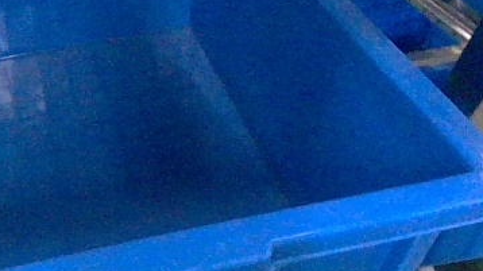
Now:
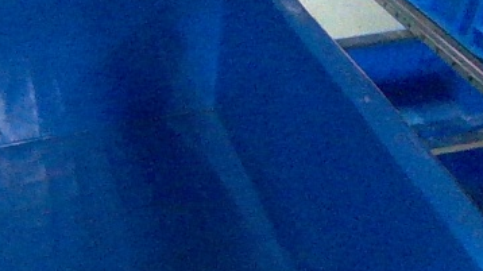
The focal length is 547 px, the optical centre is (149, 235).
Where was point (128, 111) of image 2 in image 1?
[113, 27]
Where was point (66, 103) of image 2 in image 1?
[58, 17]
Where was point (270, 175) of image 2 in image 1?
[232, 65]
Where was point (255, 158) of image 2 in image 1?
[221, 55]
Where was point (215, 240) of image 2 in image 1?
[185, 122]
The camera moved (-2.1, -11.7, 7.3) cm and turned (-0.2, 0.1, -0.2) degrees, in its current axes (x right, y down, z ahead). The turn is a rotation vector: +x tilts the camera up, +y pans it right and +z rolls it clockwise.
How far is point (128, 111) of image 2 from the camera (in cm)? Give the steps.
In image 1: (113, 27)
Lens distortion: small
With the camera's turn undone = (113, 27) rotated by (0.2, -0.1, 0.2) degrees = (113, 25)
Parallax in y = 25 - 111 = -86 px
Pixels from centre = 25 - 235 = -210 px
Depth = (focal length × move down - pixels from centre × move ahead) / parallax = (547 × (-11.7) - (-210) × 7.3) / (-86) = (-6399.9 - (-1533)) / (-86) = -4866.9 / (-86) = 56.6 cm
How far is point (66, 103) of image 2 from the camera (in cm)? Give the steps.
In image 1: (58, 17)
Lens distortion: small
With the camera's turn undone = (58, 17) rotated by (0.2, -0.1, 0.2) degrees = (58, 14)
Parallax in y = 14 - 103 = -89 px
Pixels from centre = 14 - 235 = -221 px
Depth = (focal length × move down - pixels from centre × move ahead) / parallax = (547 × (-11.7) - (-221) × 7.3) / (-89) = (-6399.9 - (-1613.3)) / (-89) = -4786.6 / (-89) = 53.8 cm
